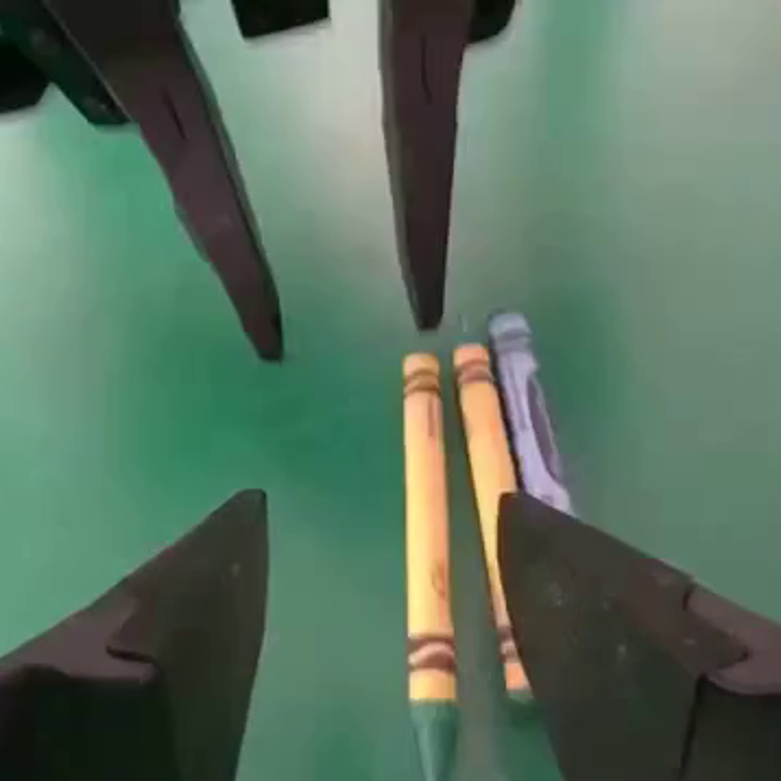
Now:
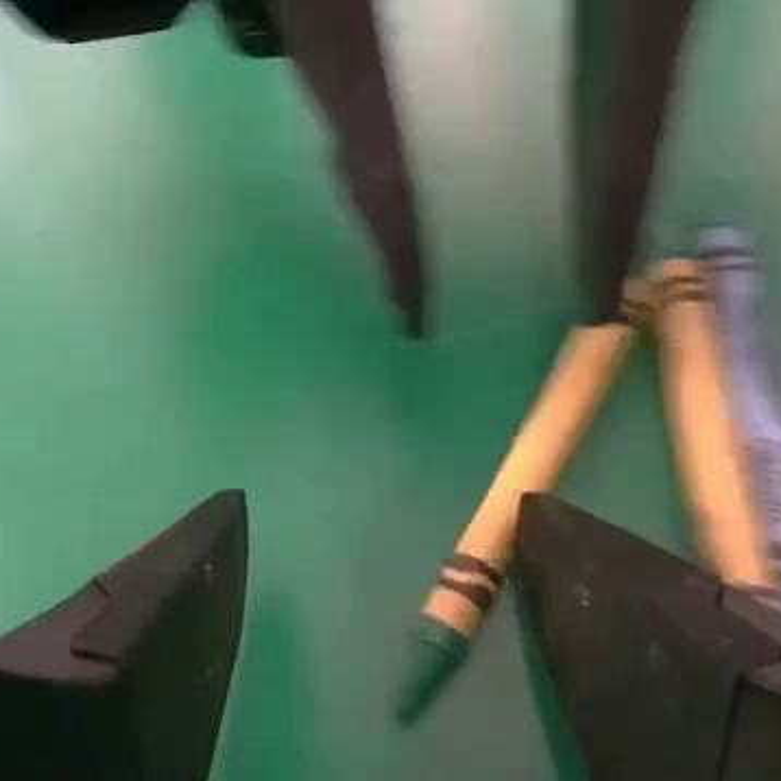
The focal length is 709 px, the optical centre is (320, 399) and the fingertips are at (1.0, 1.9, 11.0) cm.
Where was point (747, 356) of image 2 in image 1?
[530, 426]
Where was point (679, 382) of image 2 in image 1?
[482, 457]
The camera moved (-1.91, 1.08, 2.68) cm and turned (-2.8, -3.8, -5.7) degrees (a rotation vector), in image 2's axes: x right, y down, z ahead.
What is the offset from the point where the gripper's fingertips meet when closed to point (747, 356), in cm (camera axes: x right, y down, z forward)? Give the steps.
In image 1: (530, 426)
Lens distortion: small
Without the rotation = (530, 426) rotated by (2.8, 3.8, 5.7) degrees = (580, 415)
Shift in x = 580 - 747 = -167 px
Pixels from centre = 580 - 320 = 260 px
Depth = (focal length * move right - pixels from centre * move ahead) / shift = (709 * (-1.91) - 260 * 2.68) / (-167) = (-1354.19 - 696.8) / (-167) = -2050.99 / (-167) = 12.3 cm
Right of the camera = (x - centre x) * depth / focal length = (747 - 320) * 12.3 / 709 = 7.4 cm
Down from the camera = (y - centre y) * depth / focal length = (356 - 399) * 12.3 / 709 = -0.7 cm
Offset = (right, down, depth) - fingertips = (7.4, -0.7, 12.3) - (1.0, 1.9, 11.0) = (6.4, -2.6, 1.3) cm
Would closing now pinch that exact spot? no
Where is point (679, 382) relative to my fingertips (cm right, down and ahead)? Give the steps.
In image 1: (482, 457)
Lens distortion: small
Without the rotation = (482, 457) rotated by (2.8, 3.8, 5.7) degrees = (527, 441)
Shift in x = 527 - 679 = -152 px
Pixels from centre = 527 - 320 = 207 px
Depth = (focal length * move right - pixels from centre * move ahead) / shift = (709 * (-1.91) - 207 * 2.68) / (-152) = (-1354.19 - 554.76) / (-152) = -1908.95 / (-152) = 12.6 cm
Right of the camera = (x - centre x) * depth / focal length = (679 - 320) * 12.6 / 709 = 6.4 cm
Down from the camera = (y - centre y) * depth / focal length = (382 - 399) * 12.6 / 709 = -0.3 cm
Offset = (right, down, depth) - fingertips = (6.4, -0.3, 12.6) - (1.0, 1.9, 11.0) = (5.4, -2.2, 1.6) cm
Would closing now pinch that exact spot? no
